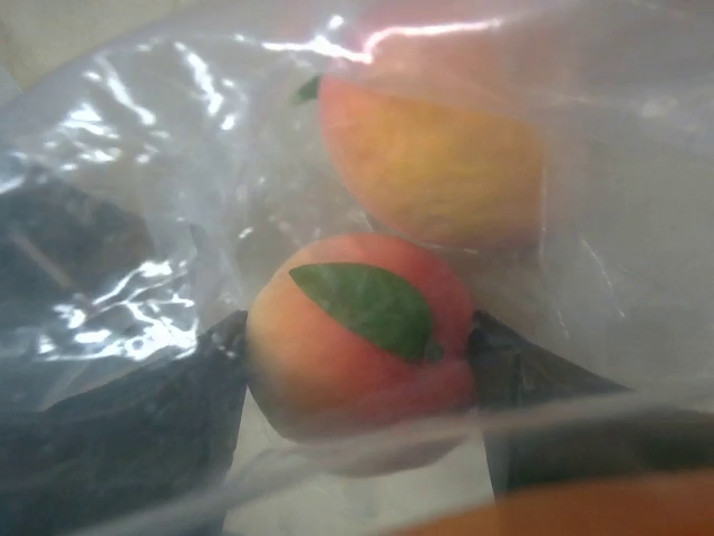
**What is the depth value of the peach-coloured toy fruit at 357,335? Round it.**
4 inches

**what depth is the point at 258,45 at
Round it.**
8 inches

**Depth estimate for the point at 533,389, please. Round it.**
3 inches

**Which is closer: the point at 307,67, the point at 441,391?**
The point at 441,391

**From where this photo was taken, how far away is the point at 221,496? Round it.**
3 inches

**What's the camera depth reading for the point at 695,332? Round it.**
5 inches

**Estimate the distance that separates the peach-coloured toy fruit at 357,335 and the point at 221,496. Round it.**
2 inches

